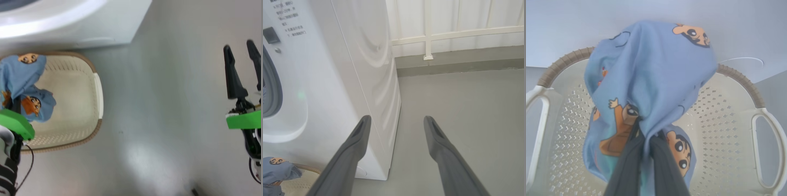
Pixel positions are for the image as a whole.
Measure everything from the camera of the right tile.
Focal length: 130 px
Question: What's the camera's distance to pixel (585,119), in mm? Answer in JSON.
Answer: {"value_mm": 177}

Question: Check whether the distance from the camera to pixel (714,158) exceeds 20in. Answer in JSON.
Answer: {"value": false}

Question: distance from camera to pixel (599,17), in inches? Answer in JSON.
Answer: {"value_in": 4.9}

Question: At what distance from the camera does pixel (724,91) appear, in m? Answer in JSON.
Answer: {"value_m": 0.215}

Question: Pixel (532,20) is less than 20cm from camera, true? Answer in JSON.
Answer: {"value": true}

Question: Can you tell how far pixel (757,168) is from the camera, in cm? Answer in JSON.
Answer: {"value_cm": 20.1}

